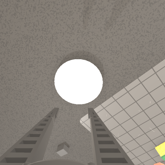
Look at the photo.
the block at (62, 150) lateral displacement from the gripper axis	Left by 0.056m
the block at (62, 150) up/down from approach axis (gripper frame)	Down by 0.254m
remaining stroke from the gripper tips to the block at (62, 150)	0.128m
